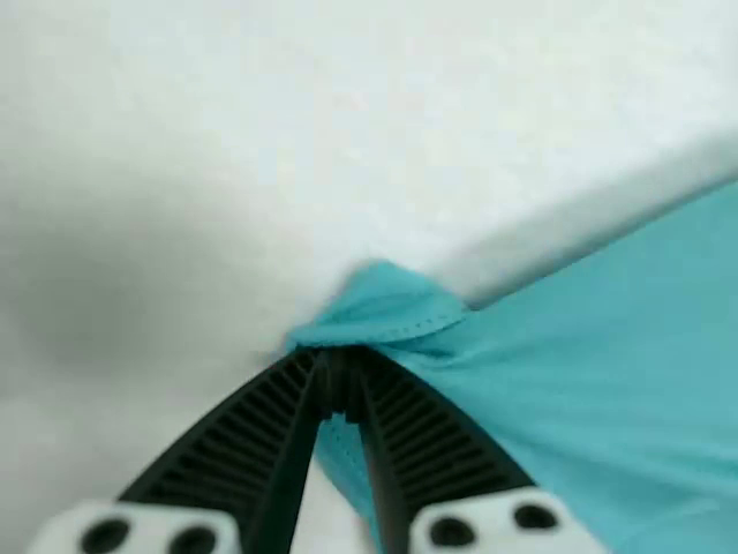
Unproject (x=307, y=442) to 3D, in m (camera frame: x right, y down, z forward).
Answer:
(-0.013, 0.035, 0.110)

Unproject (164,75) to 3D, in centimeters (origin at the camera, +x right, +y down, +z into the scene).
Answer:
(-3.9, -3.8, 9.9)

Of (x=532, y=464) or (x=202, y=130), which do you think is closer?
(x=202, y=130)

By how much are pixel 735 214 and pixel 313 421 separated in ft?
0.33

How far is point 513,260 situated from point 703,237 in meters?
0.04

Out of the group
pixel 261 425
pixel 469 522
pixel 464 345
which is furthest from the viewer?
pixel 464 345

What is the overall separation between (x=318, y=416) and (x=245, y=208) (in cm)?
5.0

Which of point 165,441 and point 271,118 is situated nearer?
point 271,118

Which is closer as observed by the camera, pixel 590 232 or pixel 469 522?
pixel 469 522

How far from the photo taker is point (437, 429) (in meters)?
0.10

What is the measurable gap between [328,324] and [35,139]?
0.235ft

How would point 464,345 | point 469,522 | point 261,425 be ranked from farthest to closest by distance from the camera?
point 464,345 → point 261,425 → point 469,522

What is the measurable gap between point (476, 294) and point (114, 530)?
86 millimetres

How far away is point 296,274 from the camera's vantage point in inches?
4.74

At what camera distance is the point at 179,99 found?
0.10 m

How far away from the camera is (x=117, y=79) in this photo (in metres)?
0.10

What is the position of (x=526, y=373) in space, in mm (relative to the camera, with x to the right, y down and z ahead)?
(38, 23, 126)

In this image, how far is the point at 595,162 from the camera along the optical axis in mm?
111

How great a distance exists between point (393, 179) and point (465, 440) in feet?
0.18

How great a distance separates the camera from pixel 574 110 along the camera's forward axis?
10.6cm

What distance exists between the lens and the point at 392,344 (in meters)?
0.12

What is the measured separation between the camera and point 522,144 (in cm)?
10.9

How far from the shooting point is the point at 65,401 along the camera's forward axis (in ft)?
0.44
